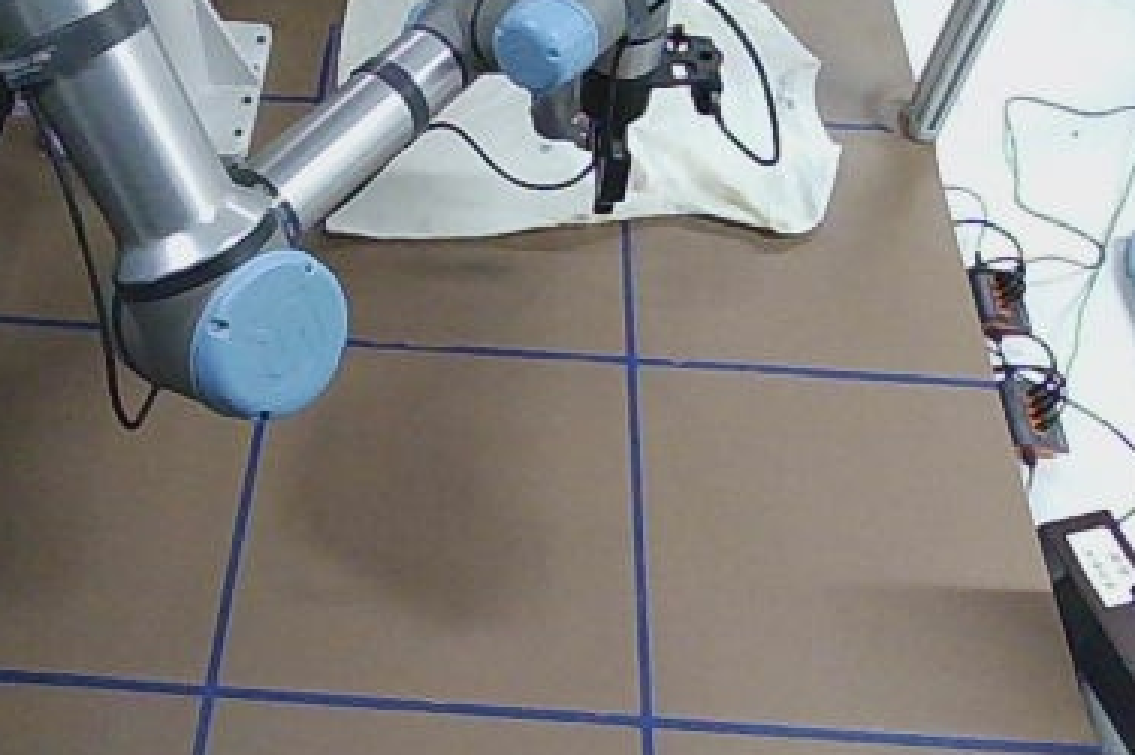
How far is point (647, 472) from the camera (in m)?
1.16
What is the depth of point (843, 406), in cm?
120.6
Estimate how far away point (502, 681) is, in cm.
103.0
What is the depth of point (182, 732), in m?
1.00
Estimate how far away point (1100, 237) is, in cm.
148.4
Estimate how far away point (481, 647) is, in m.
1.05
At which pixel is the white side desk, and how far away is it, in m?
(1058, 116), 1.618 m
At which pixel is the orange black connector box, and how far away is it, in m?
(997, 291), 1.380 m
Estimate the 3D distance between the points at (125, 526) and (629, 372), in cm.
56.1
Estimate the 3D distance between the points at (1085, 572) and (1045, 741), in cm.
22.4
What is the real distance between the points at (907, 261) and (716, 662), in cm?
57.6
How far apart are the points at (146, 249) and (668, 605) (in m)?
0.63
